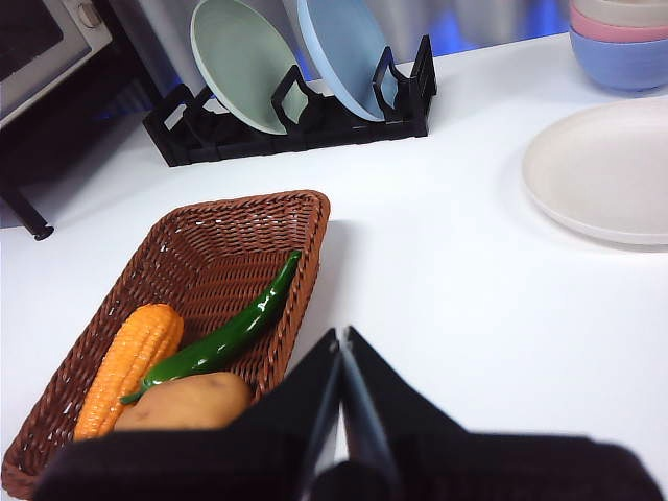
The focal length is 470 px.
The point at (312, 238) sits 40.9cm from the camera.
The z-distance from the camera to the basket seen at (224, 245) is 50.6cm.
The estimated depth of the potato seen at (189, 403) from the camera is 32.1cm.
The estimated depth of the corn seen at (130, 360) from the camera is 37.2cm.
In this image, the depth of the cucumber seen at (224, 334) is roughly 38.8cm.
